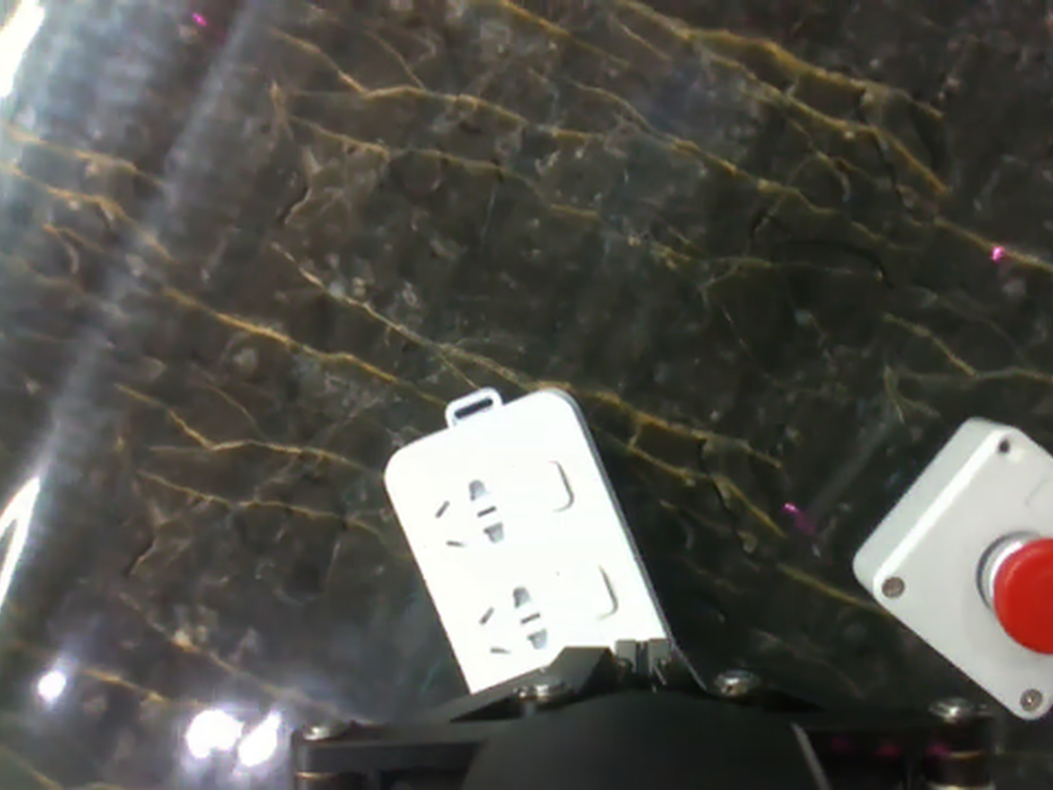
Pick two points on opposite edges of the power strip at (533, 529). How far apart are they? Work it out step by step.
True size: about 7.4 cm
Edge pixels: (422, 575), (613, 498)
Size in pixels = sqrt((613 - 422)^2 + (575 - 498)^2) = 206 px
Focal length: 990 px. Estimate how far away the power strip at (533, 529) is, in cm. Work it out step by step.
Distance from the camera = focal length * true size / size in pixels = 990 * 7.4 / 206 = 35.6 cm
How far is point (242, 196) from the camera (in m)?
0.38
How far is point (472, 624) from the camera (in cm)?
35.7
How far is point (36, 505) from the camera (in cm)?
38.1
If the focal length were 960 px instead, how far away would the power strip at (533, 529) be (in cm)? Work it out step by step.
Distance from the camera = focal length * true size / size in pixels = 960 * 7.4 / 206 = 34.5 cm
